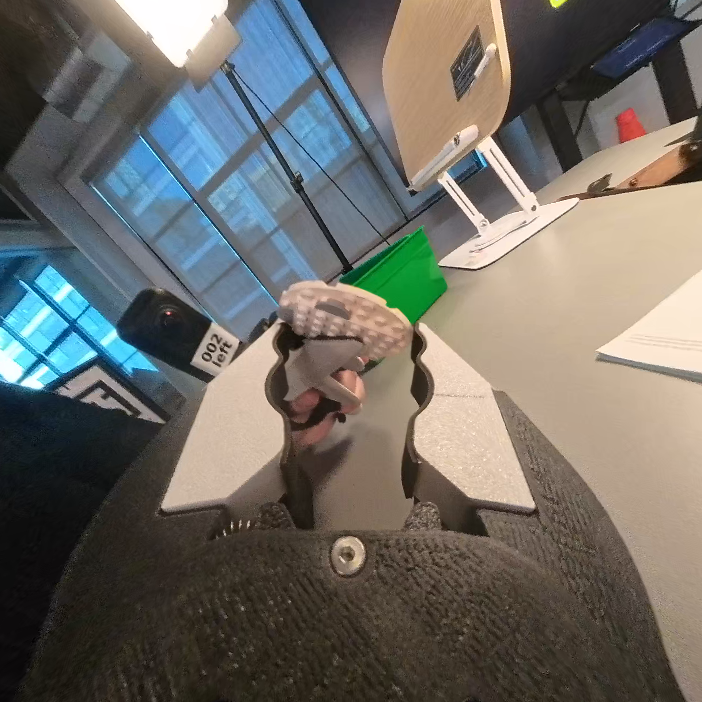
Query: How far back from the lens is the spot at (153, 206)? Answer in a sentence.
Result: In this image, the depth of the spot at (153, 206) is roughly 2.89 m.
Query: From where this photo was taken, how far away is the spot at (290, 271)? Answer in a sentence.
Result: The range from the camera to the spot at (290, 271) is 3.00 m.
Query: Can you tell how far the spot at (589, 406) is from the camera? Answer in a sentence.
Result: From the lens, the spot at (589, 406) is about 0.16 m away.
